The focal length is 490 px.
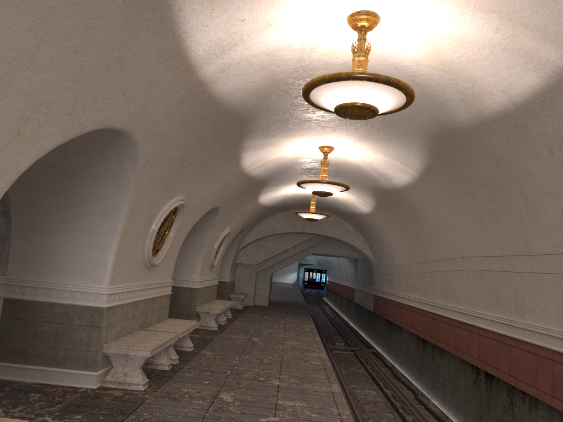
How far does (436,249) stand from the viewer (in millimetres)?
10459

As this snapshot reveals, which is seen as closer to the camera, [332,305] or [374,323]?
[374,323]

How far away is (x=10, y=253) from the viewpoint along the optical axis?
6150 millimetres

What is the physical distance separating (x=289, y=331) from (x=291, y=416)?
762 cm

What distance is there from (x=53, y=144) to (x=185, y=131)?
222 centimetres

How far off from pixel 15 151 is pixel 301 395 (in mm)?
4696

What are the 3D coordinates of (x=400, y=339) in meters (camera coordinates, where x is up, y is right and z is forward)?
(-3.84, 3.55, 14.53)

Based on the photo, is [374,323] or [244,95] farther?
[374,323]

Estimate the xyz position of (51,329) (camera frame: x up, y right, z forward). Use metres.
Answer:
(-1.47, -2.84, 6.03)

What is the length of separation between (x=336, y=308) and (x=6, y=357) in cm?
2967

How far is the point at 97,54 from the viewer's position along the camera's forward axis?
3.55m

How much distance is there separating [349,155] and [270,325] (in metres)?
6.47

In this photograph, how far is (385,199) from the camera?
1172cm

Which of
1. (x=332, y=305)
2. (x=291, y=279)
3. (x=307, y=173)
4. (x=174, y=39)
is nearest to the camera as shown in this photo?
(x=174, y=39)

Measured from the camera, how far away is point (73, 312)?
6.05m

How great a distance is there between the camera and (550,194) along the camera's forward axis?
5521mm

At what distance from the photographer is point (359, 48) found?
4.40 metres

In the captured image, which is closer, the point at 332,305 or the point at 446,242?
the point at 446,242

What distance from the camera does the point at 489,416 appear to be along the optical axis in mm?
7937

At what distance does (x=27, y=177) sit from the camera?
5.86 m

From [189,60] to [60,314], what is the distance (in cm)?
362

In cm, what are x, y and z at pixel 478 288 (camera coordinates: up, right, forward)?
(-135, 343, 849)

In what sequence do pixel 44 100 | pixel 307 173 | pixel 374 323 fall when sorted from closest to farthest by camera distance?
pixel 44 100 < pixel 307 173 < pixel 374 323
